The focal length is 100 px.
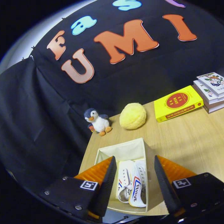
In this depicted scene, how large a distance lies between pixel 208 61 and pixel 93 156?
43.96 inches

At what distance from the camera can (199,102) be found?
0.353 m

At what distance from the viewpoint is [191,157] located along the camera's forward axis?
0.252 m

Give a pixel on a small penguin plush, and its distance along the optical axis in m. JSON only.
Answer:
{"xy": [97, 121], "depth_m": 0.698}

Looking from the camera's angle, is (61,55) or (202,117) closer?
(202,117)

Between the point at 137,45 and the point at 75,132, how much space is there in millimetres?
1081

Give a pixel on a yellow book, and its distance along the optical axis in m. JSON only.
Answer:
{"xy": [178, 102], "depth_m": 0.453}

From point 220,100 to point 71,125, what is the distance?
4.090 feet

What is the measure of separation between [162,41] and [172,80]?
34.9 centimetres

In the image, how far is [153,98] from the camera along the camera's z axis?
2.504 ft

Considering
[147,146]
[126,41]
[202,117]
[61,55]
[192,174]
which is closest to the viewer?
[192,174]

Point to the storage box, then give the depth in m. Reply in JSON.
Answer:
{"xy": [121, 150], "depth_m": 0.335}

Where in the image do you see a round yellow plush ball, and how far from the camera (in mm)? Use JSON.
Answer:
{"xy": [133, 116], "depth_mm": 525}

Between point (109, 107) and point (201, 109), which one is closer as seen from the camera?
point (201, 109)

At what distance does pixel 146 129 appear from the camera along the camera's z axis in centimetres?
52.4

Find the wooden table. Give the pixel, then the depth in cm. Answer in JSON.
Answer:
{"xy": [211, 143], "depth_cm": 23.0}

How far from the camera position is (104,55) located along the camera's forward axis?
24.93 inches

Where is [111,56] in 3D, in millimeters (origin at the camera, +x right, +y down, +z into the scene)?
(-28, -449, 627)

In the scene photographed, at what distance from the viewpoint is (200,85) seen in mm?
419

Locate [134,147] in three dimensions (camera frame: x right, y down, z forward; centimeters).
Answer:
(6.9, 13.4, 31.0)

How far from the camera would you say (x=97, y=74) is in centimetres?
75.5

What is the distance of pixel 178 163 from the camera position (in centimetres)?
27.0
